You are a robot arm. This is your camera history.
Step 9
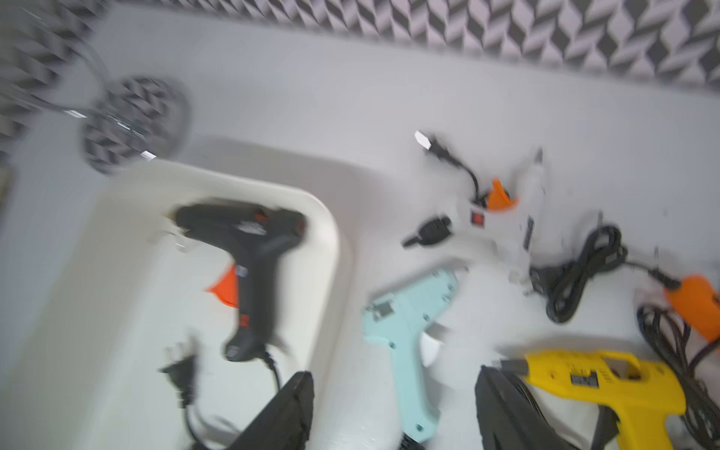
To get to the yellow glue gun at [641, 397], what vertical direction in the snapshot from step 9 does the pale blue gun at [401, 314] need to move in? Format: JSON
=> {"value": "down"}
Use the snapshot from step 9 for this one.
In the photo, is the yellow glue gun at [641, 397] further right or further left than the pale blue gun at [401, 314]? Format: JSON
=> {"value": "right"}
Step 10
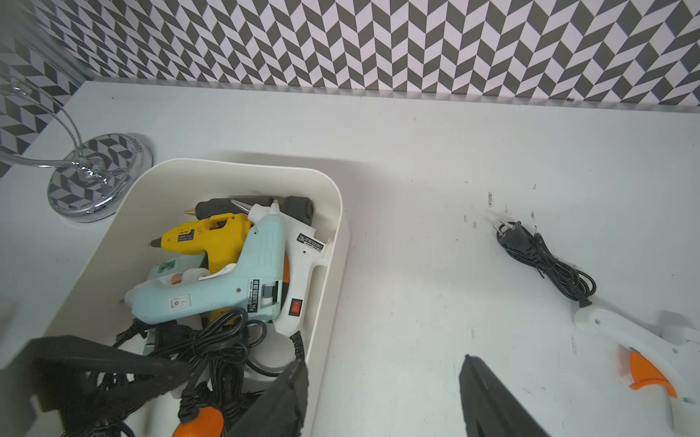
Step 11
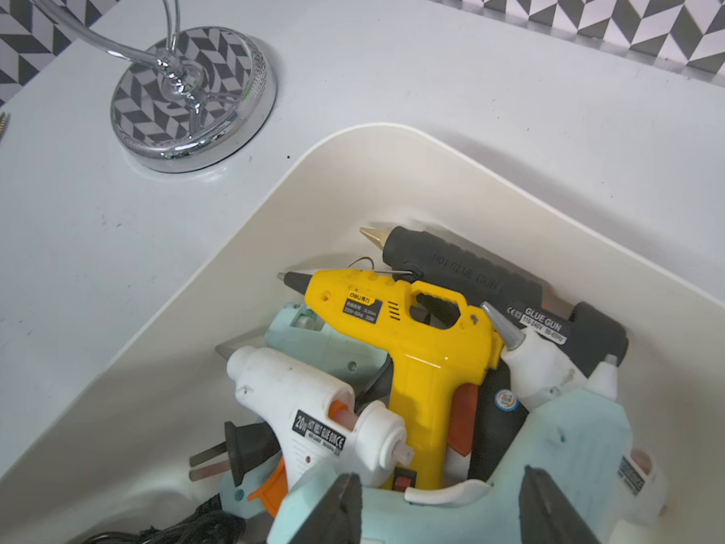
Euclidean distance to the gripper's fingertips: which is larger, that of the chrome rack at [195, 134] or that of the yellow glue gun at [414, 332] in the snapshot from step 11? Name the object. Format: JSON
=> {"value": "chrome rack"}
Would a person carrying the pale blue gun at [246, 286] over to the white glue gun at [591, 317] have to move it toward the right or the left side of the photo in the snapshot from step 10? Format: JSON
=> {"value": "right"}
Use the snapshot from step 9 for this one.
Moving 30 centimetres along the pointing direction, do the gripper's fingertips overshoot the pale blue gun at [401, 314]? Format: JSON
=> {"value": true}
